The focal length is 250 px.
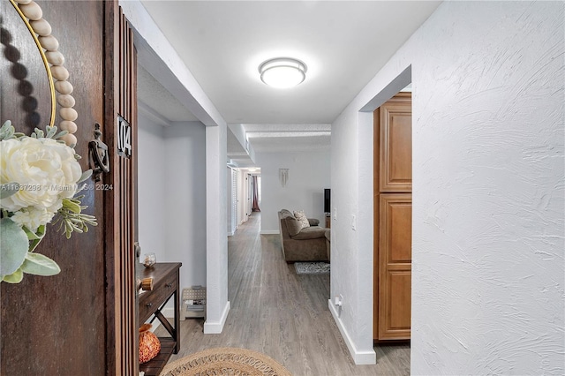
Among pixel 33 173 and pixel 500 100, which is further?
pixel 500 100

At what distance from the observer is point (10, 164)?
340 millimetres

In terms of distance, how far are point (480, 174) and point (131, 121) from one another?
130cm

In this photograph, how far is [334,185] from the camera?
302 cm

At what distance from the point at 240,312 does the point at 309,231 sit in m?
2.36

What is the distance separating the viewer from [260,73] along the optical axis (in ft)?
5.50

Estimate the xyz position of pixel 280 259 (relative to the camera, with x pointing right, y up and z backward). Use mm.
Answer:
(-45, -1472, -5211)

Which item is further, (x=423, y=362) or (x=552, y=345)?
(x=423, y=362)

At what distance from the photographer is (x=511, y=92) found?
0.75m

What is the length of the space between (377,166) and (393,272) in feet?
3.21

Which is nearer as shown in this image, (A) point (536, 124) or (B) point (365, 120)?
(A) point (536, 124)

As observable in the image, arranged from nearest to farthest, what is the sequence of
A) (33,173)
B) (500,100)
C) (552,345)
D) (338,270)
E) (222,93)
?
(33,173) < (552,345) < (500,100) < (222,93) < (338,270)

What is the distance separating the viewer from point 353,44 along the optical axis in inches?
53.4

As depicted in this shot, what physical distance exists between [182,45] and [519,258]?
168 cm

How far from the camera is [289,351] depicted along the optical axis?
2316 mm

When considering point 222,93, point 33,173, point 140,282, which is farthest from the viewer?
point 222,93

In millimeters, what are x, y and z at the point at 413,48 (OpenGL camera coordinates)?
(651, 695, -1265)

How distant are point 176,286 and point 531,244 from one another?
7.43ft

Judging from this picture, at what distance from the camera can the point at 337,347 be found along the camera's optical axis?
2.38 meters

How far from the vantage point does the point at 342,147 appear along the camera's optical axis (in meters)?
2.62

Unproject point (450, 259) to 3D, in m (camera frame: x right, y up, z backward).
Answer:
(0.67, -0.28, -1.01)

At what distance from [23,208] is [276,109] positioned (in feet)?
7.55

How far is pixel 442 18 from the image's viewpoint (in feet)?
3.43
